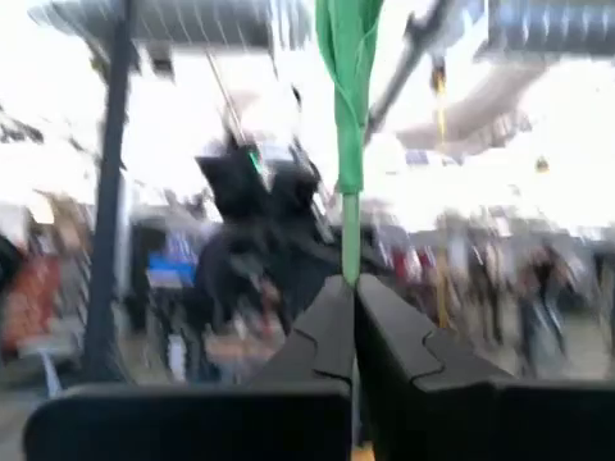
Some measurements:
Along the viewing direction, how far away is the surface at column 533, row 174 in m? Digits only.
3.99
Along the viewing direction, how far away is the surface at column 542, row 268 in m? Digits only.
3.92
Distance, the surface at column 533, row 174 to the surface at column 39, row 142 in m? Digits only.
4.51
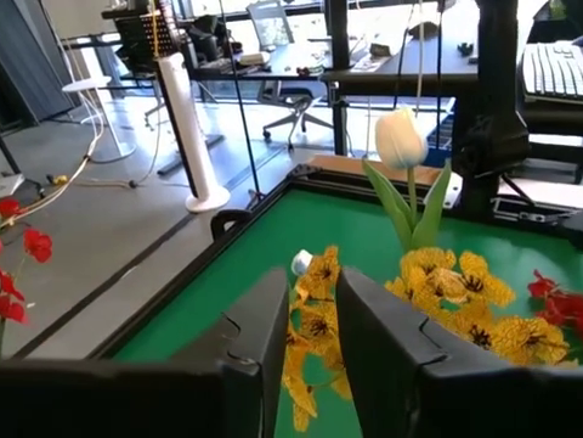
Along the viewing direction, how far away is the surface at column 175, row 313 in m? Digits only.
0.60
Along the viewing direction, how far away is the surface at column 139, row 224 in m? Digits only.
2.70
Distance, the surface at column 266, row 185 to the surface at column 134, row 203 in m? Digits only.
1.03
